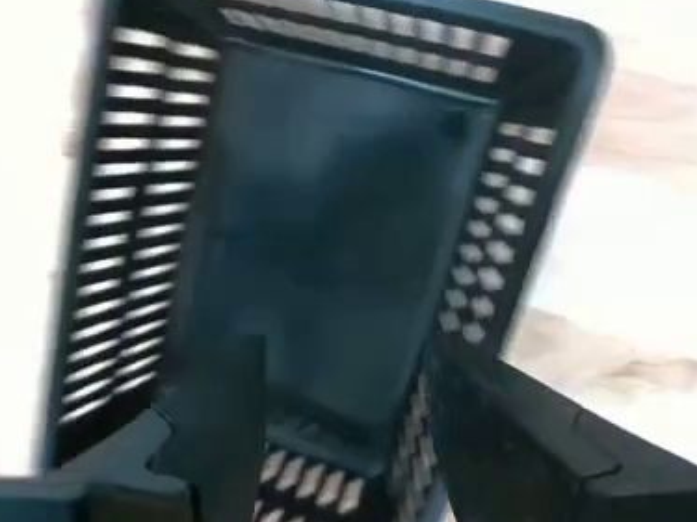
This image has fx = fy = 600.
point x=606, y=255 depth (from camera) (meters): 0.19
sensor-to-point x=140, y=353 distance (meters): 0.19
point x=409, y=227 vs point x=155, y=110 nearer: point x=155, y=110
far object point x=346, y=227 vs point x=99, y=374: point x=346, y=227
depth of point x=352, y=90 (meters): 0.19
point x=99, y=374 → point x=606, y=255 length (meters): 0.16
